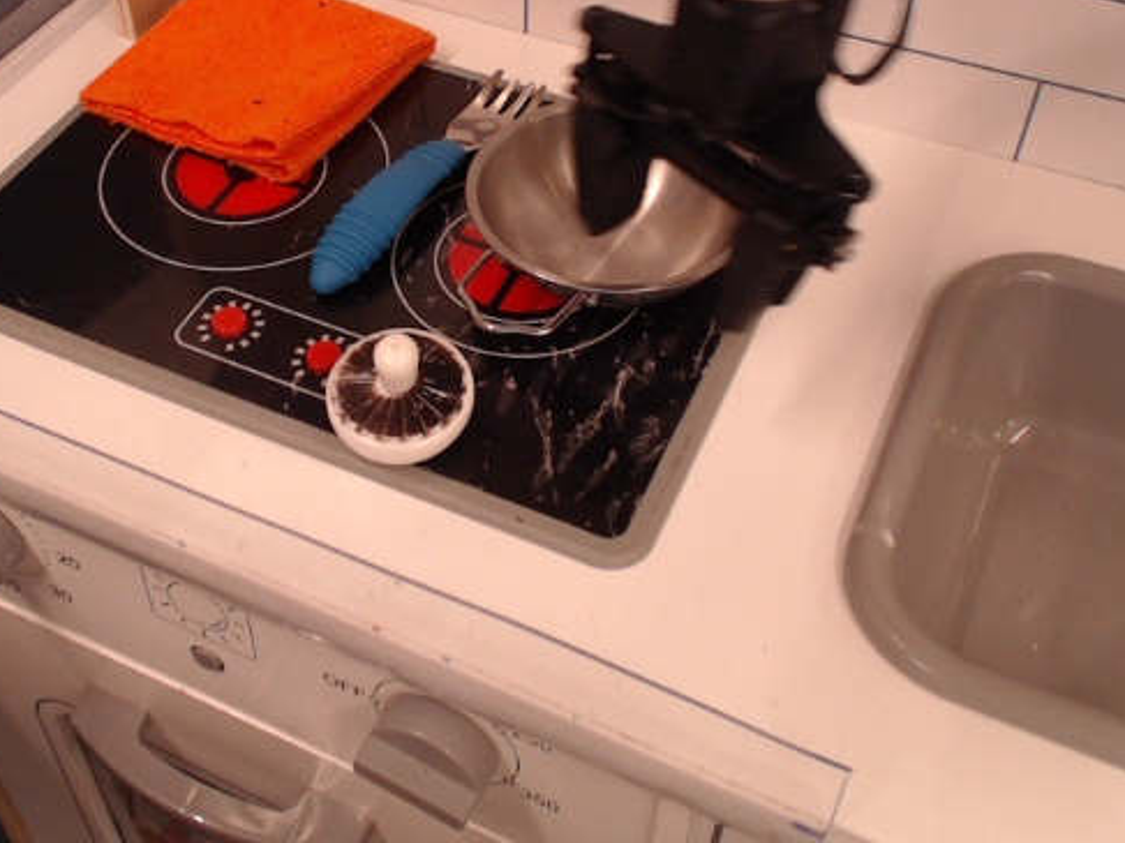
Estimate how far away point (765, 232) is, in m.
0.387
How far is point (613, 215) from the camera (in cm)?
45.3
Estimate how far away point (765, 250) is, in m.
0.390
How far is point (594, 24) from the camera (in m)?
0.417
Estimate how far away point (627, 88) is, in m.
0.422
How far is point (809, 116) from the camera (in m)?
0.392
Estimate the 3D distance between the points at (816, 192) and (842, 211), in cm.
0.9
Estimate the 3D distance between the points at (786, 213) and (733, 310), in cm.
4.1
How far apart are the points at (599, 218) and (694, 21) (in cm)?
8.9
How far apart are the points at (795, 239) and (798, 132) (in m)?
0.029
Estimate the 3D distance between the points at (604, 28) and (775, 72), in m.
0.058
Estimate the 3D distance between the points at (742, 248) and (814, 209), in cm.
2.3
